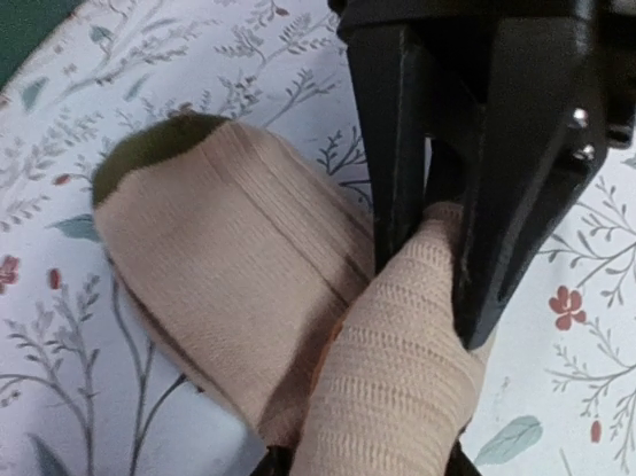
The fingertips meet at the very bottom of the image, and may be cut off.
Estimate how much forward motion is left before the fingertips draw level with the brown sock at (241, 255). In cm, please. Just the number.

4.6

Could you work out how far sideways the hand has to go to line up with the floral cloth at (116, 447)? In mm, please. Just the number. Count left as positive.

78

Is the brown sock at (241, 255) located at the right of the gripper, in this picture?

No

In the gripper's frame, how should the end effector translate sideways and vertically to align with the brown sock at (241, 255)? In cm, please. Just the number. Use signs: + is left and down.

[3.9, -4.1]

